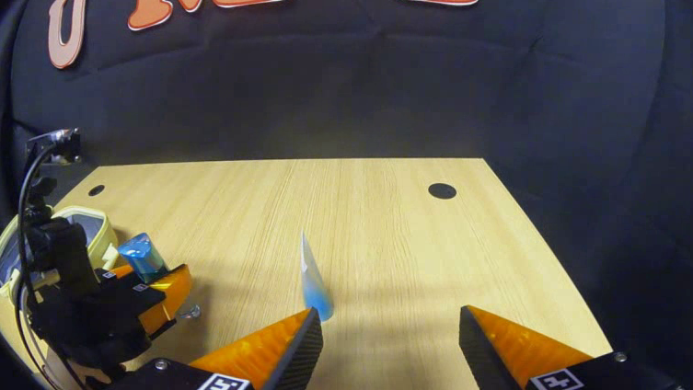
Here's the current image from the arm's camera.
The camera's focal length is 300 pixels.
The blue bottle located at (139, 255) lies at roughly 0.246 m from the camera.
Depth comparison of the spot at pixel (220, 359) and the spot at pixel (156, 149): the farther is the spot at pixel (156, 149).
The front-to-back separation from the spot at pixel (256, 197) back to the spot at pixel (321, 167) is 0.090 m.
The camera sees the spot at pixel (184, 143) at a depth of 0.632 m.
